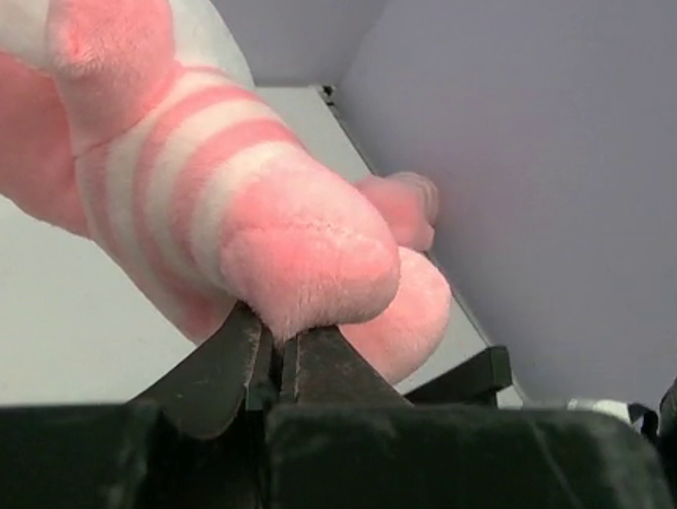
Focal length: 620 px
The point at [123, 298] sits 613mm from the camera.
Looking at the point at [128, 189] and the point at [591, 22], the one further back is the point at [591, 22].
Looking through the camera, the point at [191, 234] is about 124mm away.
